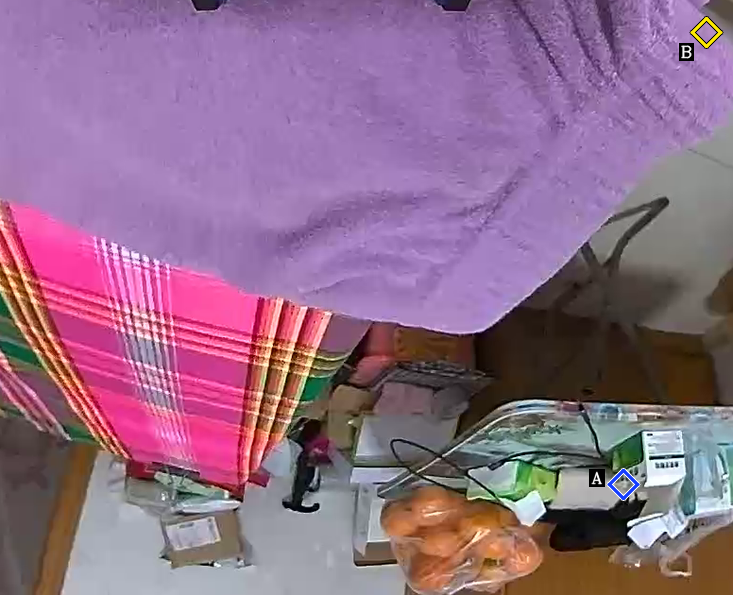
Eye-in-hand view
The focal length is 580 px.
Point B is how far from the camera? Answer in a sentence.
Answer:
Point B has a depth from the camera of 9.7 cm.
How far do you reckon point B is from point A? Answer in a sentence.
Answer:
A straight line from point B to point A would be 83.7 cm long.
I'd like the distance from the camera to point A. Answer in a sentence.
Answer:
Judging by eye, point A is 79.1 cm from the camera.
